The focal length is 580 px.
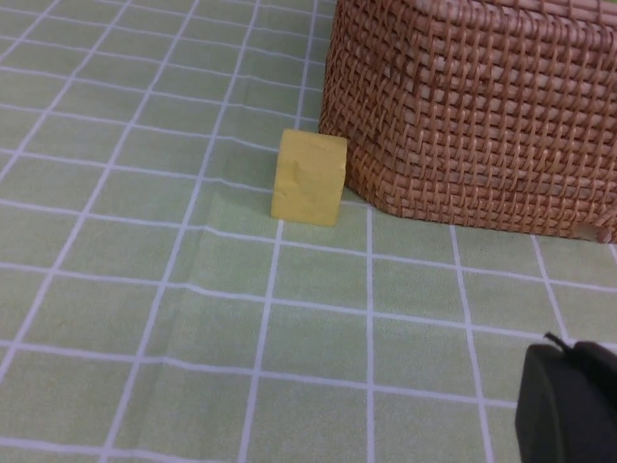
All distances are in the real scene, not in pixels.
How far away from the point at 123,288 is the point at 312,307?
86mm

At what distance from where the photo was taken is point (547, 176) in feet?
1.00

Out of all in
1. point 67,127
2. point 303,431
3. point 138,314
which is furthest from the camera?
point 67,127

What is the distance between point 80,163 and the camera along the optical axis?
331 mm

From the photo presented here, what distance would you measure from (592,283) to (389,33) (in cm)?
17.3

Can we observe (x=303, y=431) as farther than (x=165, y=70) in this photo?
No

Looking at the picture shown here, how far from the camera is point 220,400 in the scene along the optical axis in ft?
0.77

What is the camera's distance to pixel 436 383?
25.0cm

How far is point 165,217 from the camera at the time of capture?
30.6 cm

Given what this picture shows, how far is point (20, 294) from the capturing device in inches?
10.28

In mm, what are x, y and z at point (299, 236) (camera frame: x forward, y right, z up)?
(307, -5, -3)

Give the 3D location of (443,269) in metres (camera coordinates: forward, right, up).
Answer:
(0.303, 0.071, -0.020)

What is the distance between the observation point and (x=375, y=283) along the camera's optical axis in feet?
0.95

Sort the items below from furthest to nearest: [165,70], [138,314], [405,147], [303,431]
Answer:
[165,70] → [405,147] → [138,314] → [303,431]

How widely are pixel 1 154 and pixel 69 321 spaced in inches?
5.03

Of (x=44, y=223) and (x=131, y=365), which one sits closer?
(x=131, y=365)

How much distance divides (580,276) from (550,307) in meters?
0.04

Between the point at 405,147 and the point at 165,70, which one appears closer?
the point at 405,147

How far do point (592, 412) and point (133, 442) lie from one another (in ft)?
0.58

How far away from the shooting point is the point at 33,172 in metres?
0.32

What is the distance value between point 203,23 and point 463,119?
0.868ft

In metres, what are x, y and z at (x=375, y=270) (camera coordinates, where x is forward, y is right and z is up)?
(0.296, 0.034, -0.020)

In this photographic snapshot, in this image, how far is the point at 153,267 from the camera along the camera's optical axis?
28.0cm
